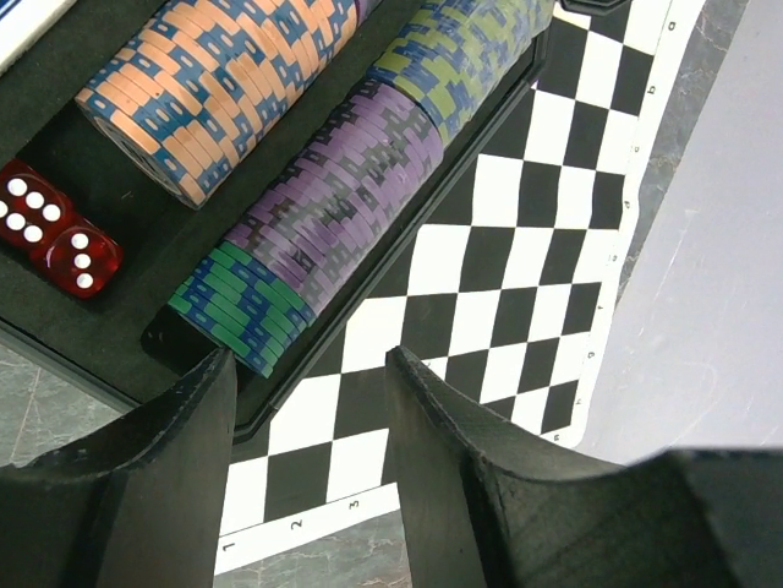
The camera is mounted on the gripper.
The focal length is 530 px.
From the end effector fingertips to the red die at (80, 260) it is 3 inches.
